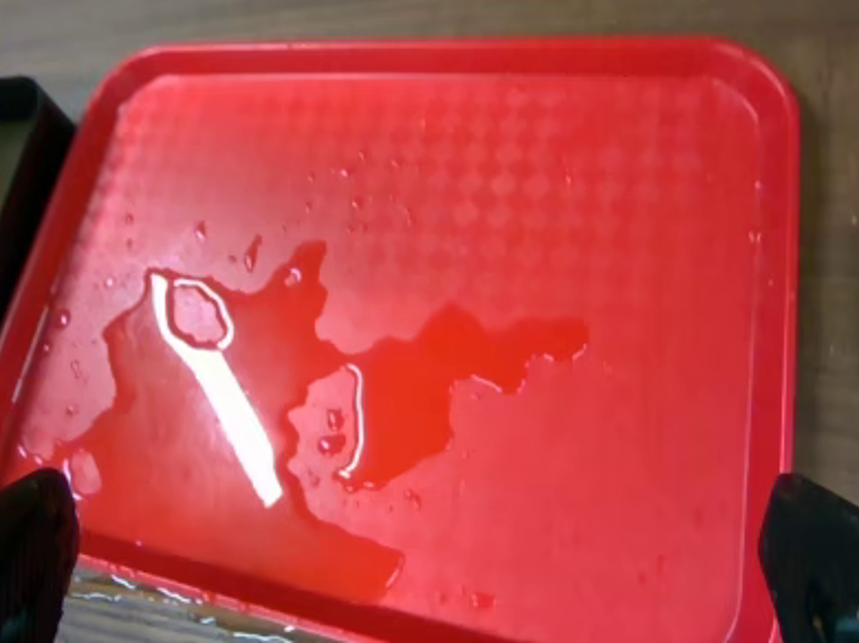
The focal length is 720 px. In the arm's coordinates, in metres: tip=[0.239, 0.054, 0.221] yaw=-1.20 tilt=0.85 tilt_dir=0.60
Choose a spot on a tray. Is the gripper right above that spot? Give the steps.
Tray: pixel (393, 360)
Spot straight below the gripper: (558, 531)
Gap right in the image ≈ -0.073 m
Gap up in the image ≈ 0.078 m
Image right, in the arm's axes = (cos(yaw), sin(yaw)) = (cos(-1.20), sin(-1.20)) = (0.362, -0.932)
Image up, in the arm's axes = (-sin(yaw), cos(yaw)) = (0.932, 0.362)
Move = gap right × image right + gap up × image up = -0.073 × (0.362, -0.932) + 0.078 × (0.932, 0.362) = (0.046, 0.096) m
Goal = tip + move = (0.239, 0.054) + (0.046, 0.096) = (0.285, 0.150) m
Length of the move = √(0.046² + 0.096²) = 0.106 m
Lined up (within 0.02 m)? 0.106 ≥ 0.02, so no
